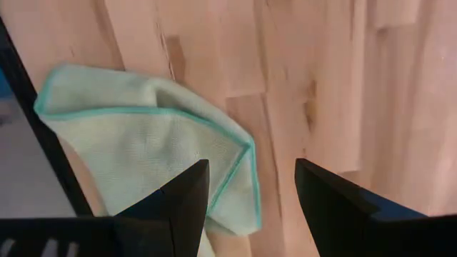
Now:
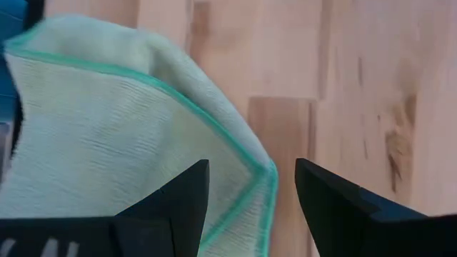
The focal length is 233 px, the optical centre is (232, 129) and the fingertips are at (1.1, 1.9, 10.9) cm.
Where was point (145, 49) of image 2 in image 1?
[152, 90]
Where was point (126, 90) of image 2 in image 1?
[150, 120]
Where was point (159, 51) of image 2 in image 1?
[161, 89]
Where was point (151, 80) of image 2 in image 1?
[164, 110]
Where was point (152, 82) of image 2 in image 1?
[166, 110]
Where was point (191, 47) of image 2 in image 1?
[175, 73]
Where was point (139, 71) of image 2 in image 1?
[151, 105]
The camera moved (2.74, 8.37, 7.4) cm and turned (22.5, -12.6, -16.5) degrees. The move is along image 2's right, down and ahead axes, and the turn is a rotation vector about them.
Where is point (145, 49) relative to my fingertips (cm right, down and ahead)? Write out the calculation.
Match in image 1: (152, 90)
Lens distortion: small
Without the rotation = (152, 90) rotated by (-22.5, 12.6, 16.5) degrees = (207, 168)
Shift in y = 168 - 49 = 119 px
Pixels from centre = 168 - 129 = 39 px
Depth = (focal length × move down - pixels from centre × move ahead) / shift = (233 × 8.37 - 39 × 7.4) / 119 = (1950.21 - 288.6) / 119 = 1661.61 / 119 = 14.0 cm
Right of the camera = (x - centre x) × depth / focal length = (145 - 232) × 14.0 / 233 = -5.2 cm
Down from the camera = (y - centre y) × depth / focal length = (49 - 129) × 14.0 / 233 = -4.8 cm
Offset = (right, down, depth) - fingertips = (-5.2, -4.8, 14.0) - (1.1, 1.9, 10.9) = (-6.3, -6.7, 3.1) cm
If I closed now, would that point be between the fingertips? no
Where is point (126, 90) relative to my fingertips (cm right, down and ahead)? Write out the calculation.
Match in image 1: (150, 120)
Lens distortion: small
Without the rotation = (150, 120) rotated by (-22.5, 12.6, 16.5) degrees = (194, 196)
Shift in y = 196 - 90 = 106 px
Pixels from centre = 196 - 129 = 67 px
Depth = (focal length × move down - pixels from centre × move ahead) / shift = (233 × 8.37 - 67 × 7.4) / 106 = (1950.21 - 495.8) / 106 = 1454.41 / 106 = 13.7 cm
Right of the camera = (x - centre x) × depth / focal length = (126 - 232) × 13.7 / 233 = -6.2 cm
Down from the camera = (y - centre y) × depth / focal length = (90 - 129) × 13.7 / 233 = -2.3 cm
Offset = (right, down, depth) - fingertips = (-6.2, -2.3, 13.7) - (1.1, 1.9, 10.9) = (-7.3, -4.2, 2.8) cm
If I closed now, would that point be between the fingertips? no
